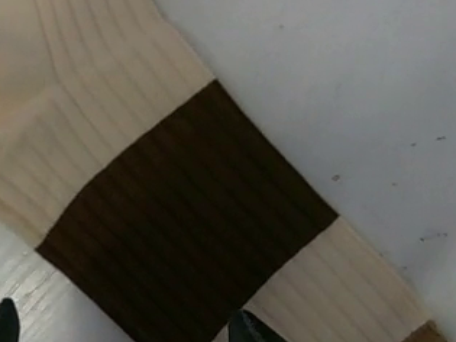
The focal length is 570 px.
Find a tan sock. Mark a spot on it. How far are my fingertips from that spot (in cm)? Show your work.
Where the fingertips would meet: at (121, 320), depth ≈ 14.9 cm
Tan sock: at (77, 118), depth ≈ 20.1 cm
Forward = object depth - fingertip depth = 20.1 - 14.9 = 5.2 cm
Right of the fingertips ≈ -1.8 cm
Down from the fingertips ≈ -6.5 cm
Straight-line distance = sqrt(forward^2 + right^2 + down^2) = sqrt(5.2^2 + (-1.8)^2 + (-6.5)^2) = 8.5 cm
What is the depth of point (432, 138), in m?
0.20
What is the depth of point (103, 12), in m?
0.20
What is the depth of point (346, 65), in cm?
20.0
